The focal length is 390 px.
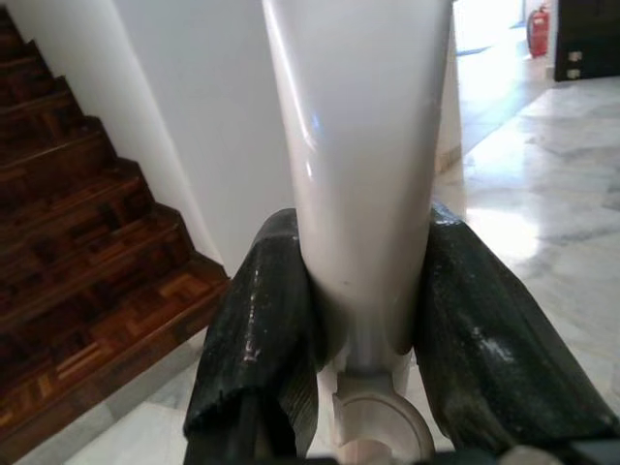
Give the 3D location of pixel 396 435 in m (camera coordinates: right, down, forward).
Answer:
(0.015, 0.036, 0.067)

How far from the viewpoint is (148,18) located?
0.921m

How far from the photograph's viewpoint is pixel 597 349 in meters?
0.900

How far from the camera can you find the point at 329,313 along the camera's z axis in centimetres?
6.6

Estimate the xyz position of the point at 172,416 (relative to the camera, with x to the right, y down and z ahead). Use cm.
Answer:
(-35.5, 48.9, 101.3)

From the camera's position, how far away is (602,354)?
89.0cm

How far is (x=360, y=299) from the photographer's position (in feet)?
0.206

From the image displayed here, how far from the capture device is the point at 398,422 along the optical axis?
67 mm

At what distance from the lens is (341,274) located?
0.061 metres

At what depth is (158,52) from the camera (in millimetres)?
946

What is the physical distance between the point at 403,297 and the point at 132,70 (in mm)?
1073

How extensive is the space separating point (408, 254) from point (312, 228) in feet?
0.050

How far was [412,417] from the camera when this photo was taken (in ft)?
0.222

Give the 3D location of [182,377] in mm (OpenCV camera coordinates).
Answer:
(-365, 430, 1122)

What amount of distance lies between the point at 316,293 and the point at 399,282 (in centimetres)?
1.4
